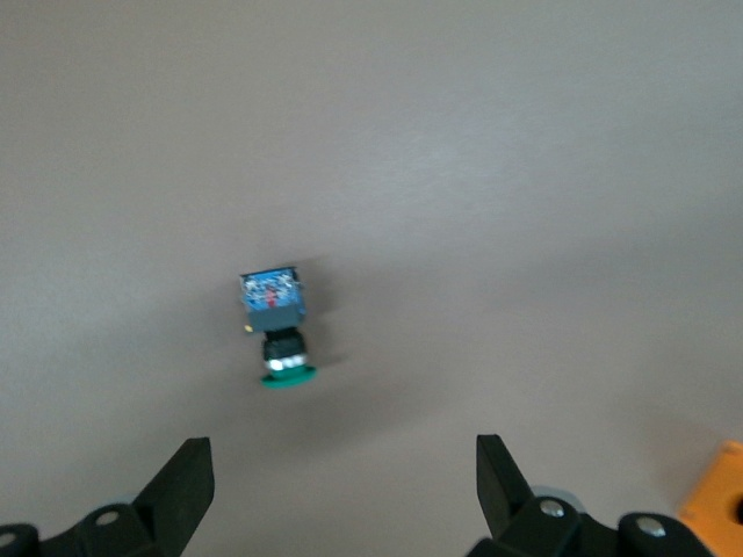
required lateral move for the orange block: right
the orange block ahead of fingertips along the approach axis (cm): 14
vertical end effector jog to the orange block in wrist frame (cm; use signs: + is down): 12
